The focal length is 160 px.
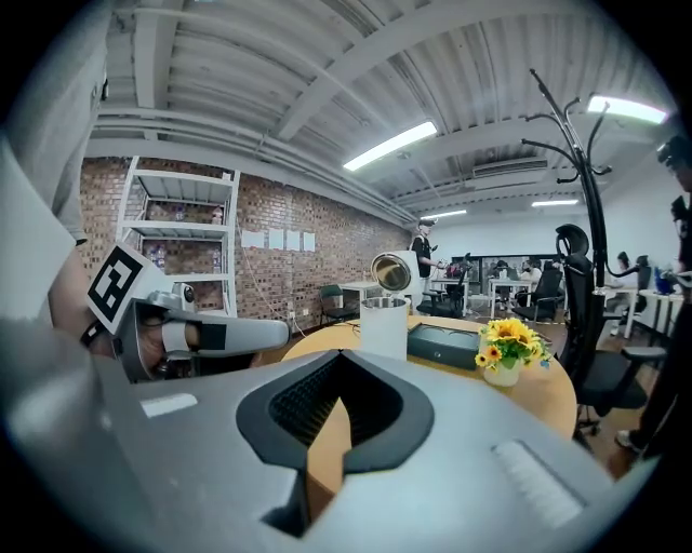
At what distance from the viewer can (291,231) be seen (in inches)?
92.79

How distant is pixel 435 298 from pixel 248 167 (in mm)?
2986

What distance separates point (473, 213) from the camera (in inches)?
150.67

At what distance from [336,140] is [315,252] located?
5.849 ft

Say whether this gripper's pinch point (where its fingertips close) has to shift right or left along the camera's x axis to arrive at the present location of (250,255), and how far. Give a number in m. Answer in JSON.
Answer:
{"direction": "left", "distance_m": 1.194}

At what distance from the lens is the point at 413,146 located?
202.2 centimetres

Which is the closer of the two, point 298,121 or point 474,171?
point 298,121

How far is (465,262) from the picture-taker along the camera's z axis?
5.870 feet

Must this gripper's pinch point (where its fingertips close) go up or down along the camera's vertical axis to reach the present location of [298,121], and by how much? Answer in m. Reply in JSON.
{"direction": "up", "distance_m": 1.678}

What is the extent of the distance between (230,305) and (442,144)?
3174 millimetres

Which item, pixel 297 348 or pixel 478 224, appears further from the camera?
pixel 478 224

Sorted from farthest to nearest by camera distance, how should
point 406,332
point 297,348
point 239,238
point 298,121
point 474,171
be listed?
1. point 474,171
2. point 239,238
3. point 298,121
4. point 297,348
5. point 406,332

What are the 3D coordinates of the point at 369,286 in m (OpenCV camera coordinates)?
(0.414, 0.257, 2.644)

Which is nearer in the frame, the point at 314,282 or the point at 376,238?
the point at 314,282

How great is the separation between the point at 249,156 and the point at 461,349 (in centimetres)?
285.5

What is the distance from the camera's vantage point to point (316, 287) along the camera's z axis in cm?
269.0

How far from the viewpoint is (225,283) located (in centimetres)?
167.6

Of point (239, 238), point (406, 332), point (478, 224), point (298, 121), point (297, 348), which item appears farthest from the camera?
point (478, 224)

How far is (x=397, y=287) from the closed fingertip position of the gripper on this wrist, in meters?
0.413

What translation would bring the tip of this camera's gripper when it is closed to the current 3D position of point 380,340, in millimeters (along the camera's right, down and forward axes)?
(99, 125, 286)

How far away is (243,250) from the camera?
1869mm

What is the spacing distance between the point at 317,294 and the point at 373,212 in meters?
2.426

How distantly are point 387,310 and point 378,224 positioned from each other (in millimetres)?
3954

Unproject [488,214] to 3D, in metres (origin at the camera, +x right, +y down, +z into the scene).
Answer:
(3.977, -1.565, 3.518)

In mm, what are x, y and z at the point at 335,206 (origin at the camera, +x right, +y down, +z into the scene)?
(-155, -1224, 2991)

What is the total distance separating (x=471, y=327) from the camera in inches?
26.43

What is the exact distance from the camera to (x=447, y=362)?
43.1 cm
